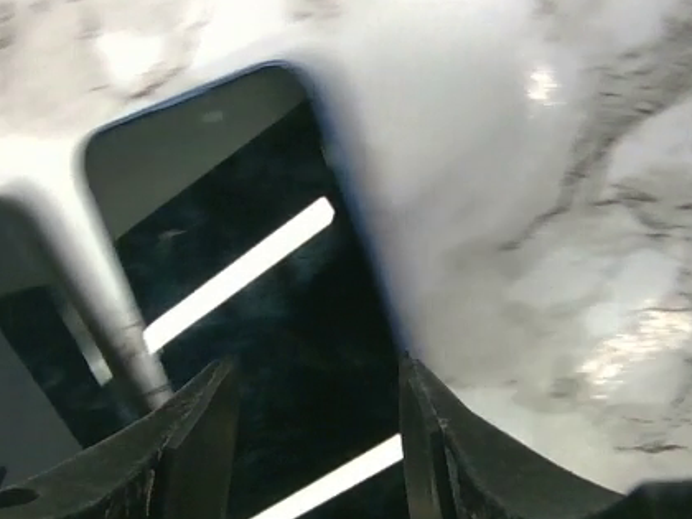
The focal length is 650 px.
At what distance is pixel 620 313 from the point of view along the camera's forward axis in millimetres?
167

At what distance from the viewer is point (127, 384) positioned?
19.0 cm

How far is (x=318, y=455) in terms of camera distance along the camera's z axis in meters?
0.184

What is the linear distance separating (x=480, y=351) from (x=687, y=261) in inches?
2.23

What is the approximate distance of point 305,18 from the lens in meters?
0.166

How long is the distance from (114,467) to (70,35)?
0.135 meters

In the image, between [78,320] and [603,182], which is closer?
[603,182]

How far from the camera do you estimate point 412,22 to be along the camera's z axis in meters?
0.162

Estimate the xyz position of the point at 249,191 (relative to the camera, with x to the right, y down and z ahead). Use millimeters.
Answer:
(-25, -18, 172)

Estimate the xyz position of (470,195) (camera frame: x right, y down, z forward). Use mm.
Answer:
(32, -16, 168)

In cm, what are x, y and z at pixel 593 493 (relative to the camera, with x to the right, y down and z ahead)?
(2.9, 2.7, 7.4)

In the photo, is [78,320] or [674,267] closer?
[674,267]

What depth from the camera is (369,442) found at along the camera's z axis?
0.181 m

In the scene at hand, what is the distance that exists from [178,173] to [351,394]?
76 millimetres

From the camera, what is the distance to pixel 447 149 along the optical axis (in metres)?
0.166

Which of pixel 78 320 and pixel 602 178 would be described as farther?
pixel 78 320

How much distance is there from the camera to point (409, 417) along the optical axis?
0.121 m

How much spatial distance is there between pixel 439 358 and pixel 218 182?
7.6 centimetres

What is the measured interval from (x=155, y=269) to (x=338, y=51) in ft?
0.252

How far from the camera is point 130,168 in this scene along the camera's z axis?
176 millimetres

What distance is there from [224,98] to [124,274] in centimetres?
5.8
